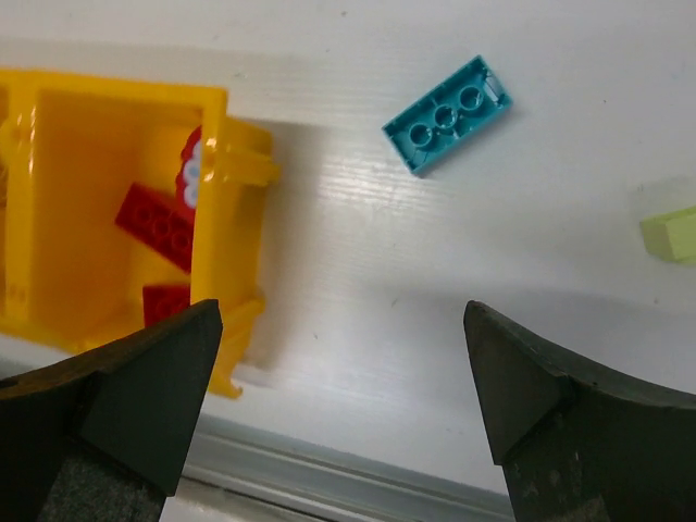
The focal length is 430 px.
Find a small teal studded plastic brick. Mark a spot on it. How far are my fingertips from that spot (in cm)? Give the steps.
Where the fingertips would meet: at (340, 312), depth ≈ 14.9 cm
Small teal studded plastic brick: at (470, 98), depth ≈ 22.9 cm
Forward = object depth - fingertip depth = 22.9 - 14.9 = 8.0 cm
Right of the fingertips ≈ 6.7 cm
Down from the fingertips ≈ -10.5 cm
Straight-line distance = √(forward² + right² + down²) = √(8.0² + 6.7² + (-10.5)²) = 14.8 cm
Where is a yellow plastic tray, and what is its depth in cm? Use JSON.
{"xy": [81, 136], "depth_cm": 24.9}
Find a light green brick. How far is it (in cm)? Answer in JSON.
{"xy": [668, 233], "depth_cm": 20.3}
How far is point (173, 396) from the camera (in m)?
0.113
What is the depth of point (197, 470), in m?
0.331
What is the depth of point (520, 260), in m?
0.248
